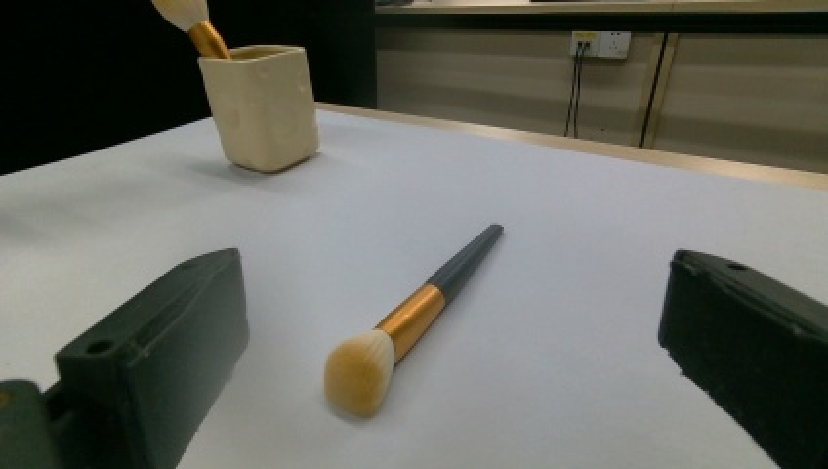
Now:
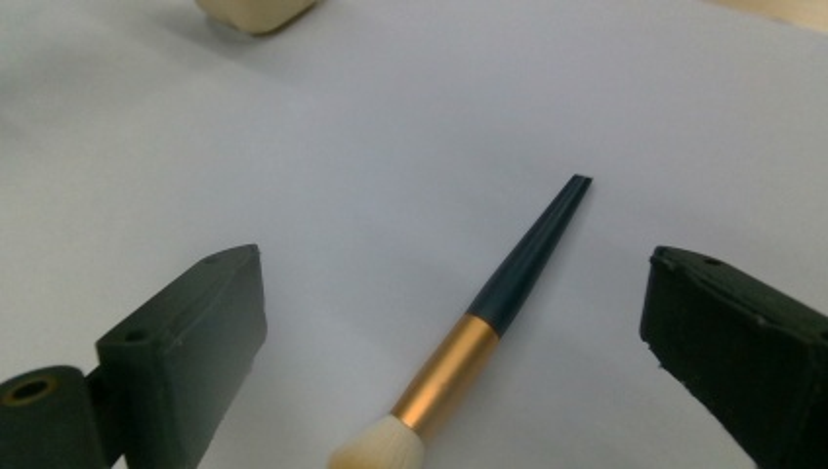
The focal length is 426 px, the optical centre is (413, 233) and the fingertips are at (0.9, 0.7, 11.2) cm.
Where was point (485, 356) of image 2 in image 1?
[438, 309]
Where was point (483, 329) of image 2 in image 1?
[436, 292]
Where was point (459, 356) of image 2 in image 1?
[420, 303]
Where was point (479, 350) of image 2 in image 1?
[433, 303]
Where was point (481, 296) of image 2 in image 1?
[434, 276]
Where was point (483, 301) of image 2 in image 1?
[435, 278]
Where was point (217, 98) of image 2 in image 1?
[237, 204]
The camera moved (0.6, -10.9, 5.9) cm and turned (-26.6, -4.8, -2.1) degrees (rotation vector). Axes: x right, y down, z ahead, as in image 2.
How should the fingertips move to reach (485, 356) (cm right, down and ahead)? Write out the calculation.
In image 1: (438, 309)
Lens distortion: small
Without the rotation = (438, 309) rotated by (26.6, 4.8, 2.1) degrees = (477, 108)
Parallax in y = 108 - 356 = -248 px
Pixels from centre = 108 - 233 = -125 px
Depth = (focal length * move down - pixels from centre * move ahead) / parallax = (426 * (-10.9) - (-125) * 5.9) / (-248) = (-4643.4 - (-737.5)) / (-248) = -3905.9 / (-248) = 15.7 cm
Right of the camera = (x - centre x) * depth / focal length = (485 - 413) * 15.7 / 426 = 2.7 cm
Down from the camera = (y - centre y) * depth / focal length = (356 - 233) * 15.7 / 426 = 4.5 cm
From the fingertips = (right, down, depth) - fingertips = (2.7, 4.5, 15.7) - (0.9, 0.7, 11.2) = (1.8, 3.8, 4.5) cm
Would the fingertips close on that exact spot? no
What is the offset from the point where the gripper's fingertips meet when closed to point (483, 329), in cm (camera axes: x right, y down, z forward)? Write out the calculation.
In image 1: (436, 292)
Lens distortion: small
Without the rotation = (436, 292) rotated by (26.6, 4.8, 2.1) degrees = (476, 90)
Parallax in y = 90 - 329 = -239 px
Pixels from centre = 90 - 233 = -143 px
Depth = (focal length * move down - pixels from centre * move ahead) / parallax = (426 * (-10.9) - (-143) * 5.9) / (-239) = (-4643.4 - (-843.7)) / (-239) = -3799.7 / (-239) = 15.9 cm
Right of the camera = (x - centre x) * depth / focal length = (483 - 413) * 15.9 / 426 = 2.6 cm
Down from the camera = (y - centre y) * depth / focal length = (329 - 233) * 15.9 / 426 = 3.6 cm
From the fingertips = (right, down, depth) - fingertips = (2.6, 3.6, 15.9) - (0.9, 0.7, 11.2) = (1.7, 2.9, 4.7) cm
Would the fingertips close on that exact spot? no
